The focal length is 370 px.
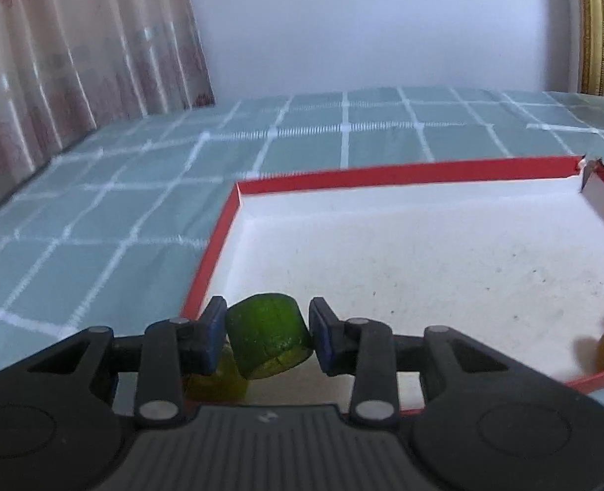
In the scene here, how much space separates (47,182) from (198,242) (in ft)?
1.097

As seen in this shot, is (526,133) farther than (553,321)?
Yes

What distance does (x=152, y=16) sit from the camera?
0.961 m

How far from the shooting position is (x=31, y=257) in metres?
0.287

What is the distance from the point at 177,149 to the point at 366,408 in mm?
439

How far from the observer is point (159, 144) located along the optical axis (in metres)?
0.467

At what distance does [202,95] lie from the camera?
4.040 feet

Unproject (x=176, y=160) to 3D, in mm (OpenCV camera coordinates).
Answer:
(-149, -101, 413)

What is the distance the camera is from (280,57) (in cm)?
106.0

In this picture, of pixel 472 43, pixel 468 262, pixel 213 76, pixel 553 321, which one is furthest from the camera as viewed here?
pixel 213 76

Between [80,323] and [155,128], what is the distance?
0.405 meters

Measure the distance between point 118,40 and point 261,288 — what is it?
104.6cm

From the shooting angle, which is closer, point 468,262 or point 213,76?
point 468,262

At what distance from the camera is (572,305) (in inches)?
7.21

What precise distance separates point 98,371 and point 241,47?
1221mm

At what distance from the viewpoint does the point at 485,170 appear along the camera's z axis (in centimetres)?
26.8

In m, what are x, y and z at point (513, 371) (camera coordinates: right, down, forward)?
(0.048, 0.029, 0.070)

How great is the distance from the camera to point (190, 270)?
0.835 feet

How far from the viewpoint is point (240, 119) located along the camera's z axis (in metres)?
0.505

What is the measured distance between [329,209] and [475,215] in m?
0.115

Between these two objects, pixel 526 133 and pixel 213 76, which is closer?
pixel 526 133

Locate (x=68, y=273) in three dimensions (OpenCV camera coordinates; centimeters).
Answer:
(-19.4, 2.7, 26.4)

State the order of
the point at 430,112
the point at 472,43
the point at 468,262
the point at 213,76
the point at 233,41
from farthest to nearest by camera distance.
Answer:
the point at 213,76 → the point at 233,41 → the point at 472,43 → the point at 430,112 → the point at 468,262
